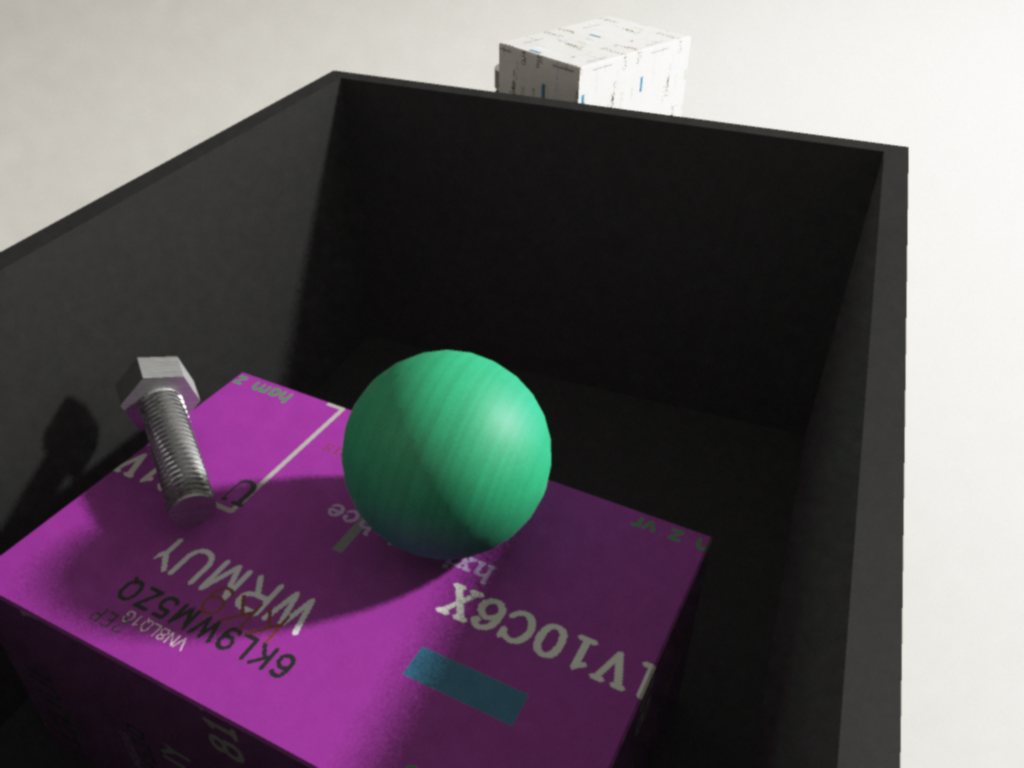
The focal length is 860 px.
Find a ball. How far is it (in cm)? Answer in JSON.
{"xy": [446, 455], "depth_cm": 24.4}
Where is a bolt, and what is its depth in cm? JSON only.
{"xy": [169, 434], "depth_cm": 30.7}
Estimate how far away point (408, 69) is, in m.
1.043
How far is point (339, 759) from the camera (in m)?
0.228
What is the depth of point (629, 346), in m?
0.497
